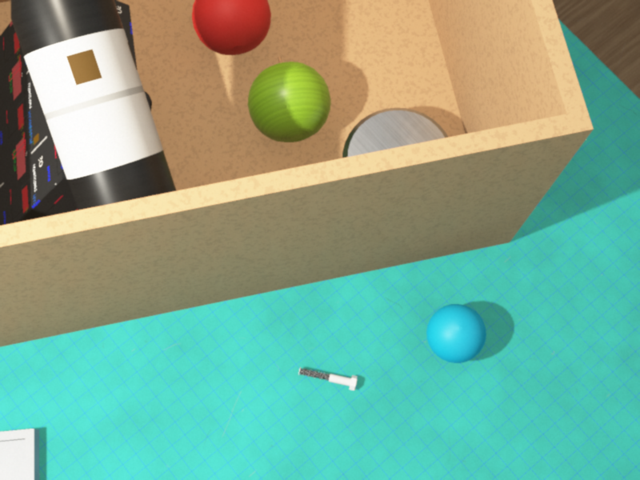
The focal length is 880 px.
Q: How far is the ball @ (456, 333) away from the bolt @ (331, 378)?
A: Around 0.098m.
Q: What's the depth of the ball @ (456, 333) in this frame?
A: 0.618m from the camera.
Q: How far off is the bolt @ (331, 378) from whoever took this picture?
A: I'd estimate 0.644m.
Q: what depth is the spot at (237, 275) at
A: Its depth is about 0.605m.
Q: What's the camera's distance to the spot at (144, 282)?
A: 0.571m.
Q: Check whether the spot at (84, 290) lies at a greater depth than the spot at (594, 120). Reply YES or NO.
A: NO.
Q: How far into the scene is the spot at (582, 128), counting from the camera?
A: Its depth is about 0.469m.
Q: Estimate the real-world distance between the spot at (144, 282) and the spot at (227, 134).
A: approx 0.177m
